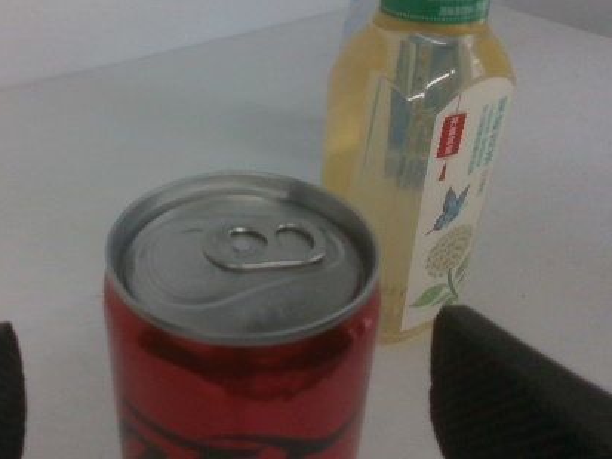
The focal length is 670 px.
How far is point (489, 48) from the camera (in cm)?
25.1
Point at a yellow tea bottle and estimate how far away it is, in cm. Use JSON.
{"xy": [421, 76], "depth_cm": 25.0}
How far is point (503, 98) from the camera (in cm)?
25.9
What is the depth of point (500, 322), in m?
0.327
